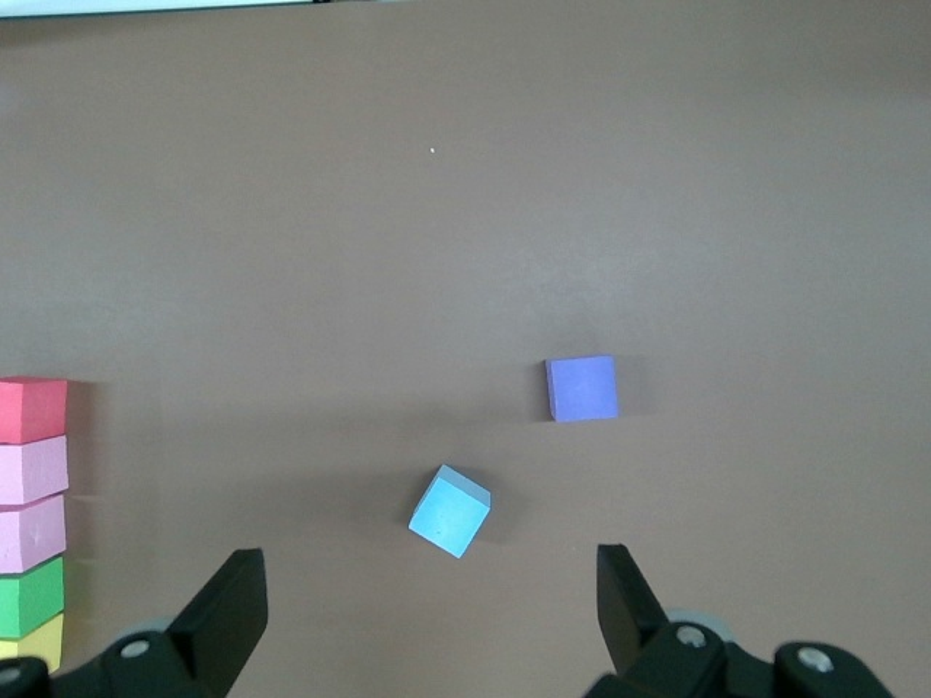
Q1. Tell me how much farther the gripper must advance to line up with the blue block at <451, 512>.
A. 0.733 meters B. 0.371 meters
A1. B.

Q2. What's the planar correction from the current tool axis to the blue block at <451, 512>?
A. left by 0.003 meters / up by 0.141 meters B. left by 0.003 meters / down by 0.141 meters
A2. B.

